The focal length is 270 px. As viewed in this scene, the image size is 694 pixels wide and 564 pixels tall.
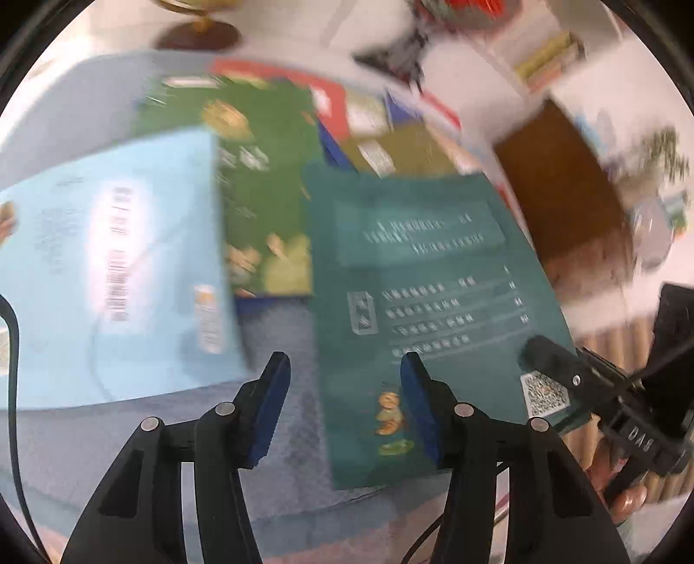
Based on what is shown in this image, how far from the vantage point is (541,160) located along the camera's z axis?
44.4cm

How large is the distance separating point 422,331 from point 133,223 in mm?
183

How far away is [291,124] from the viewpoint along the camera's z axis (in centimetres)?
19.3

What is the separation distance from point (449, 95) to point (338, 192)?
1.595ft

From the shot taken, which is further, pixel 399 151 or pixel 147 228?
pixel 399 151

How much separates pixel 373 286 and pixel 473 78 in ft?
1.824

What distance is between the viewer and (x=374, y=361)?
0.143 m

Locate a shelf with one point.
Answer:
(551, 57)

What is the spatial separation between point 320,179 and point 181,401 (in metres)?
0.176

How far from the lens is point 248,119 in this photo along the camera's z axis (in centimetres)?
17.6

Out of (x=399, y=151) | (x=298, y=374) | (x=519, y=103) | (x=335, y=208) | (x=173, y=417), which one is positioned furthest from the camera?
(x=519, y=103)

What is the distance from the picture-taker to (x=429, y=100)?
1.370 feet

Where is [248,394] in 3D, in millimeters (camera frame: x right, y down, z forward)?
(-32, 35, 82)

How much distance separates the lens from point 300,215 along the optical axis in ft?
0.565

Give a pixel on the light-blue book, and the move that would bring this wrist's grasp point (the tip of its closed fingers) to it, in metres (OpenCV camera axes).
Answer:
[117, 269], offset (-0.123, -0.046, -0.023)

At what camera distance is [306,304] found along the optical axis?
173 millimetres

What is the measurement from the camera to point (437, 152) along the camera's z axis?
0.286m

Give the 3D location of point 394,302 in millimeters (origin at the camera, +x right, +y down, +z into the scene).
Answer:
(31, 8, 157)

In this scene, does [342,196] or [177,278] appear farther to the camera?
[342,196]
